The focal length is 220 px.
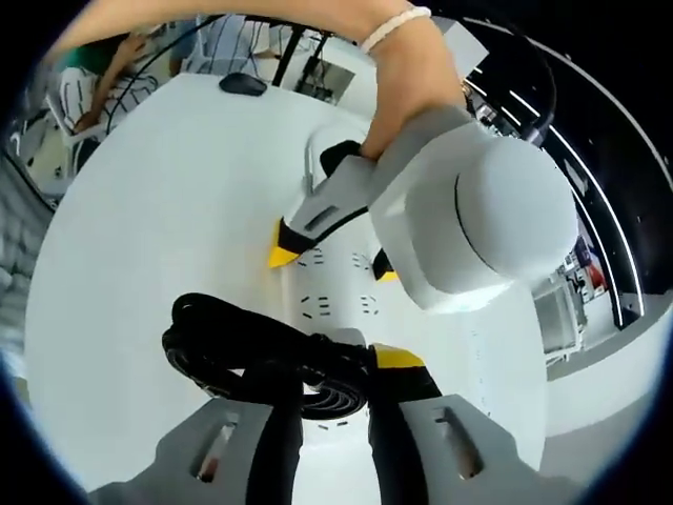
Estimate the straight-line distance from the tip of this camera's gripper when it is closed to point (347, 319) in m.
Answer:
0.05

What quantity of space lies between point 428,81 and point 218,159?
25.2 centimetres

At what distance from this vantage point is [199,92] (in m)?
0.28

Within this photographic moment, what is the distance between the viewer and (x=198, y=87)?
0.29 m

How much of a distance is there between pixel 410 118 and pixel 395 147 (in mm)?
17

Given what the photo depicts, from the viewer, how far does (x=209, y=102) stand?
0.914 feet

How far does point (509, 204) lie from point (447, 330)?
29.1 cm

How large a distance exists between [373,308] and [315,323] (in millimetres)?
59

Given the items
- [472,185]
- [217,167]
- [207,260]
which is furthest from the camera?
[217,167]

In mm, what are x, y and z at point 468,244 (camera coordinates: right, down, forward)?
(32, -2, 46)

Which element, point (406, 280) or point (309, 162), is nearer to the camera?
point (406, 280)

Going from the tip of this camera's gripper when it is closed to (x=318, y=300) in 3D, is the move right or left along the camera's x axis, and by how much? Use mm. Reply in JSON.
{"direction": "left", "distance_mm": 25}

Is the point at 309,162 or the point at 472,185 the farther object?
the point at 309,162

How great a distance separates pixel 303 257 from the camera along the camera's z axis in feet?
0.63

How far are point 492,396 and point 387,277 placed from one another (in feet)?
1.07

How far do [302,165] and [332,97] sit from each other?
182.9cm

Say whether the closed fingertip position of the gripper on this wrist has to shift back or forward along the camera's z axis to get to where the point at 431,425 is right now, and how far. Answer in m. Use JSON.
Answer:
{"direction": "back", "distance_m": 0.082}

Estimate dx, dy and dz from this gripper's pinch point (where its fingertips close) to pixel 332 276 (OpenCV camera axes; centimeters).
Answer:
(-1.3, -3.4, 6.4)

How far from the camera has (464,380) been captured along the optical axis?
0.24 m

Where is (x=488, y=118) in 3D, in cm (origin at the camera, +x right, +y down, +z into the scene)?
(341.5, -295.9, 340.6)

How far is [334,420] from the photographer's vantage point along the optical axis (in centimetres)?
13.2

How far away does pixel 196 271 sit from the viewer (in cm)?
16.6

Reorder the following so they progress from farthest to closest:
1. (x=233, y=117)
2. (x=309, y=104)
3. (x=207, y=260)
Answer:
(x=309, y=104) > (x=233, y=117) > (x=207, y=260)

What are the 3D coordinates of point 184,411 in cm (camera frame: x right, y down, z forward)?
(-11.5, 12.3, 10.6)

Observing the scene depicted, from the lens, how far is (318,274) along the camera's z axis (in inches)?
7.41

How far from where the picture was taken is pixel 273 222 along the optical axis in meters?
0.23

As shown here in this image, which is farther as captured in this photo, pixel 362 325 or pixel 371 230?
pixel 371 230
